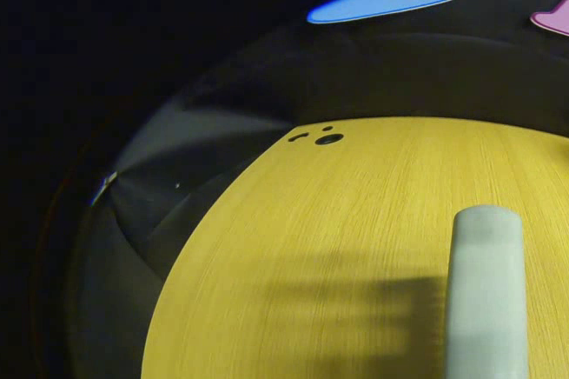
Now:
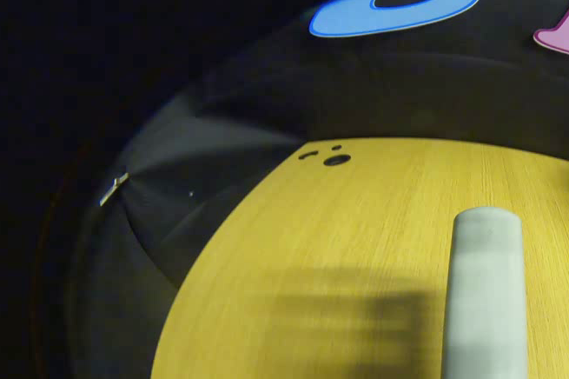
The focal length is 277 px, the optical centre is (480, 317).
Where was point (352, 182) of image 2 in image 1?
[345, 162]
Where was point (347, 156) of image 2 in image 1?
[339, 135]
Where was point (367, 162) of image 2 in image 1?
[359, 141]
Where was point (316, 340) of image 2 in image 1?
[314, 328]
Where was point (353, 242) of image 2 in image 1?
[348, 222]
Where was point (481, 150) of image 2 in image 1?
[476, 129]
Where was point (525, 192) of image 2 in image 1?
[526, 167]
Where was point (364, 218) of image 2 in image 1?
[359, 197]
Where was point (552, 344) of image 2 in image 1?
out of view
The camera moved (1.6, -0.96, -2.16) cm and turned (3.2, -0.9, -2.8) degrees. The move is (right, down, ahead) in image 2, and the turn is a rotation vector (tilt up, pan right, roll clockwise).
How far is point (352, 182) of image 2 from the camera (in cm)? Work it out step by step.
In image 1: (345, 162)
Lens distortion: too large to triangulate
Depth ≈ 35.9 cm
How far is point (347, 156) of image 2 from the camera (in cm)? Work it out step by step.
In image 1: (339, 135)
Lens distortion: too large to triangulate
Depth ≈ 39.7 cm
